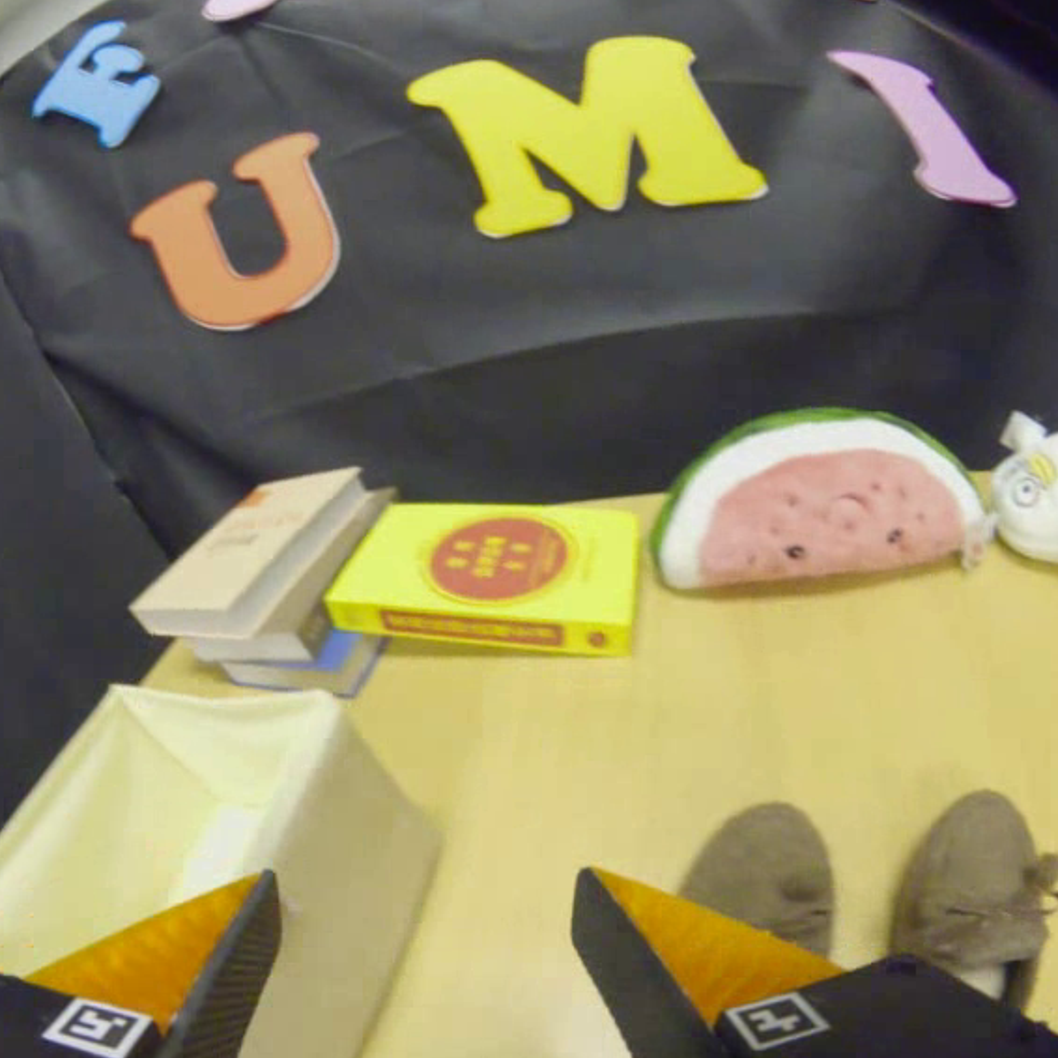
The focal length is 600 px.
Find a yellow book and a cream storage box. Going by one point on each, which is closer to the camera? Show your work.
Yellow book: at (498, 576), depth ≈ 52.0 cm
Cream storage box: at (273, 808), depth ≈ 24.7 cm
Depths: 24.7 < 52.0
Answer: cream storage box
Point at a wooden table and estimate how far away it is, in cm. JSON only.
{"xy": [720, 714], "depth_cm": 39.3}
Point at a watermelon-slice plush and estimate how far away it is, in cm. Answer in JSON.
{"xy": [817, 500], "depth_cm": 40.4}
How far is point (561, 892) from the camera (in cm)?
32.1
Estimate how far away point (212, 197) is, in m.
0.62
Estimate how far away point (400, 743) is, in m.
0.48
